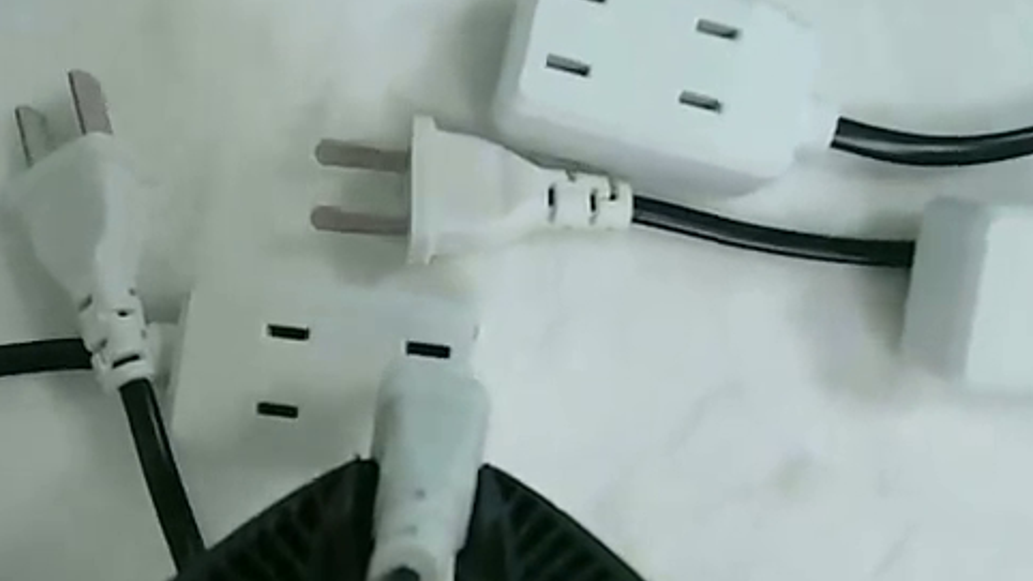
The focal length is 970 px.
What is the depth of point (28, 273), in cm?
17.7
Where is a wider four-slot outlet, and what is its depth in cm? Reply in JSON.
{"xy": [659, 54], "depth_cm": 16.1}
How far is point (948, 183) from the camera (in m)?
0.179
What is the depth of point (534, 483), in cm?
17.4
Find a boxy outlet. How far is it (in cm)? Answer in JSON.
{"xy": [1021, 292], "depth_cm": 15.9}
